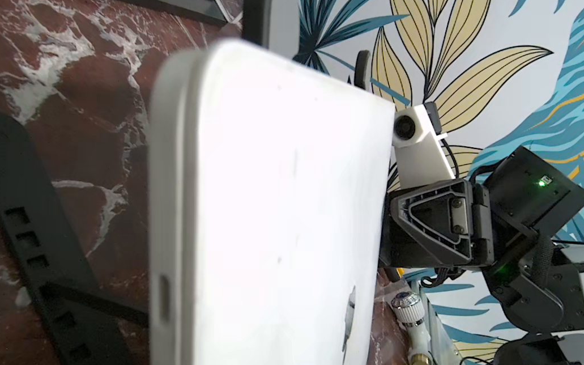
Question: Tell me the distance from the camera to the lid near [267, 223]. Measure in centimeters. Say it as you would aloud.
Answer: Seven centimetres.

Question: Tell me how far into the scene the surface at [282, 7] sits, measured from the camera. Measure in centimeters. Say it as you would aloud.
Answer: Eleven centimetres.

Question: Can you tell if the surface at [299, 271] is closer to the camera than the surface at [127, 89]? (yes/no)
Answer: Yes.

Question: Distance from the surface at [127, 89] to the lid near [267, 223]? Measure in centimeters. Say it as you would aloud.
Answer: Twenty-three centimetres.

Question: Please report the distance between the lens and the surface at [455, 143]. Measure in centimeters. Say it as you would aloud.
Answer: Seventy-three centimetres.

